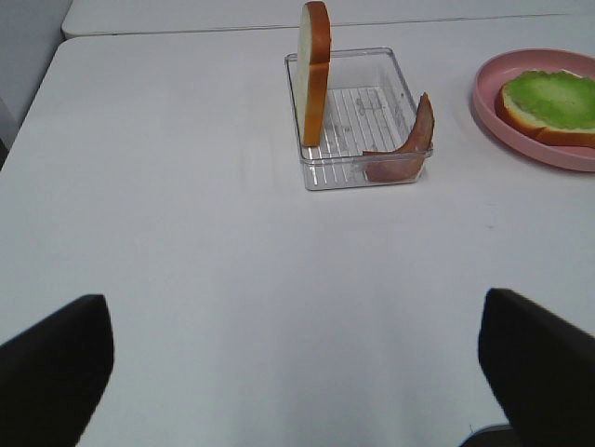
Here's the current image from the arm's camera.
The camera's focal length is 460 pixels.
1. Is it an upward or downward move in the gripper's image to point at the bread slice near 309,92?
up
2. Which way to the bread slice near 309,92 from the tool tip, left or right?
right
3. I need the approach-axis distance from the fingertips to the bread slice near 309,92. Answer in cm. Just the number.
38.0
